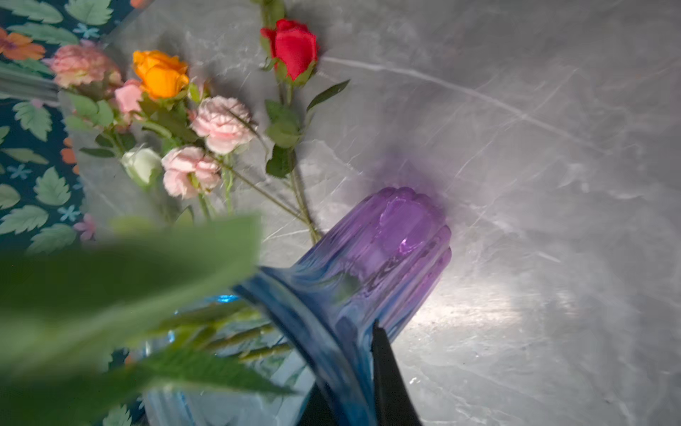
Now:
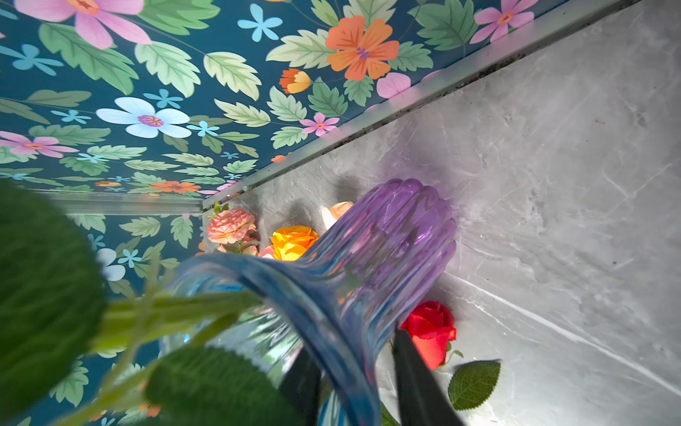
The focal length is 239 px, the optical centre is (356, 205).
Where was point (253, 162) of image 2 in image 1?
[107, 3]
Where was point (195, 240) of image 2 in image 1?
[57, 134]
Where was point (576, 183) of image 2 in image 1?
out of view
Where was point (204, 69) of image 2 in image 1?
out of view
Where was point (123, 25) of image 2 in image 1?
out of view
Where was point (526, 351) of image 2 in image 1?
[346, 96]
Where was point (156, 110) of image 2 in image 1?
out of view
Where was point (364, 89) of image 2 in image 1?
out of view
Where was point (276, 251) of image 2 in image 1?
[137, 72]
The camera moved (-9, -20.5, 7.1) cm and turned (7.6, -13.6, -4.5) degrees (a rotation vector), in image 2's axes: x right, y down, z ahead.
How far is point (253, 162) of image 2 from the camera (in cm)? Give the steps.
Same point in image 1: (107, 3)
Lens distortion: small, but non-square pixels can throw off triangulation
Estimated depth ≈ 43.8 cm
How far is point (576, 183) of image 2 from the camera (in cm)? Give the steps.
Same point in image 1: out of view, so can't triangulate
Estimated depth ≈ 20.2 cm
